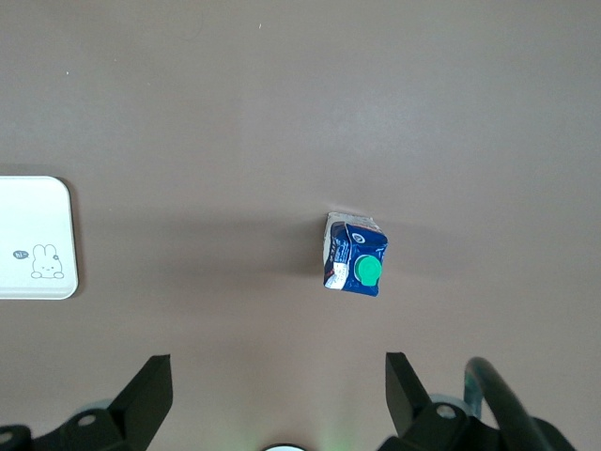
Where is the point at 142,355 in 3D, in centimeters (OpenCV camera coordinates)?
(-30.0, 24.0, 67.4)

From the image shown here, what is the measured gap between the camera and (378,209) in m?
0.617

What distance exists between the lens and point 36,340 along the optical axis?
0.674m

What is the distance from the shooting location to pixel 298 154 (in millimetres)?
605

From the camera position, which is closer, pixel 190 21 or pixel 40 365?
pixel 190 21

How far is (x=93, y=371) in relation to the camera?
68.2cm

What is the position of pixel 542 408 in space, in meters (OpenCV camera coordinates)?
(0.445, 0.337, 0.669)

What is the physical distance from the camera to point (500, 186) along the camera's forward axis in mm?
604

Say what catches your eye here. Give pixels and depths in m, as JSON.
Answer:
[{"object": "milk", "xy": [357, 255], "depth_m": 0.431}]

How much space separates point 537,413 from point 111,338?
80.6 cm

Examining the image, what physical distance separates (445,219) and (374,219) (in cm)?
12.1

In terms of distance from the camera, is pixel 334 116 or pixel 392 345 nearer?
pixel 334 116

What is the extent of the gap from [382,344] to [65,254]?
0.589m

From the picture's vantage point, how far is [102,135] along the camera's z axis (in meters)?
0.608

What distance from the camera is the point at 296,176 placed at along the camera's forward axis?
0.611m

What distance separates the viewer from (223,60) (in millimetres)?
583

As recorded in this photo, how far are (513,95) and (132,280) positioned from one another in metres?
0.717

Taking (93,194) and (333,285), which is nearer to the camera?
(333,285)
